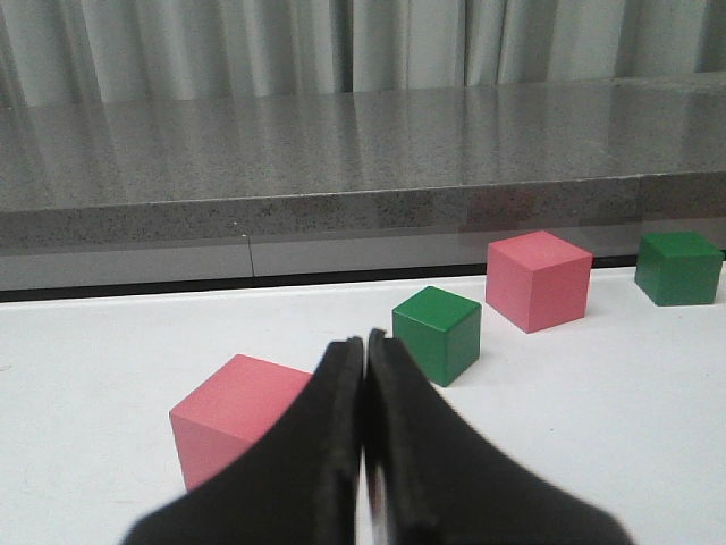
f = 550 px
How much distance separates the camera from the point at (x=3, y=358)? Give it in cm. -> 47.0 centimetres
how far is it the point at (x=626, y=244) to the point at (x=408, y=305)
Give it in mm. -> 265 millimetres
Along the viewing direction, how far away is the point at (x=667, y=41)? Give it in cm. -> 112.6 centimetres
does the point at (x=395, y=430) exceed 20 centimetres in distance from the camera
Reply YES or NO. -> NO
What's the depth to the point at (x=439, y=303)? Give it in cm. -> 42.0 centimetres
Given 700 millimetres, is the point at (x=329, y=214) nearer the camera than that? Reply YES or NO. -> YES
